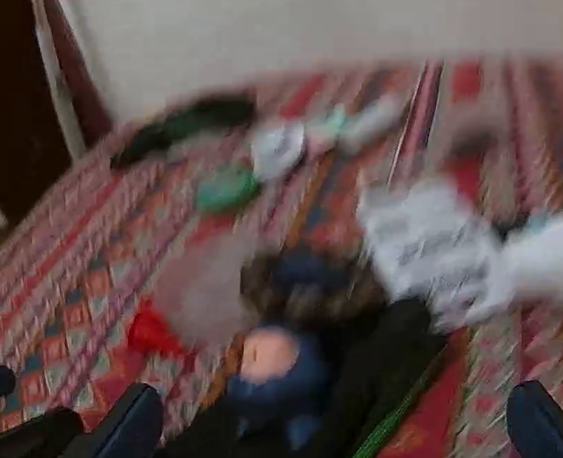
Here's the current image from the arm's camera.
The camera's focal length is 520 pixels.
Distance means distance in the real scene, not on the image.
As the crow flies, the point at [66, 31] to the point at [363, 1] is 62 centimetres.
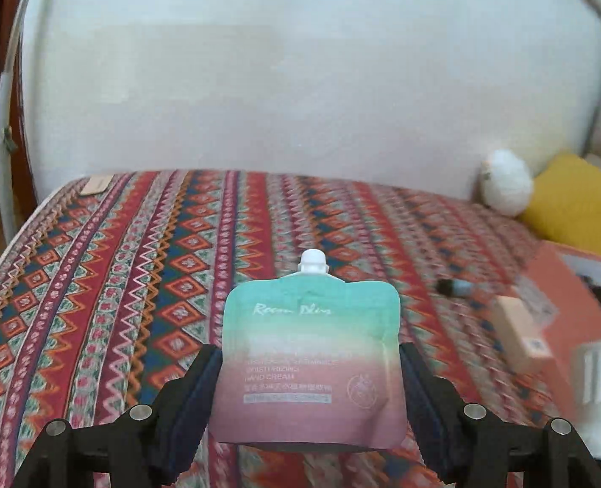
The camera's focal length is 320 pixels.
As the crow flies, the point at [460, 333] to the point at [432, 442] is 34 centimetres.
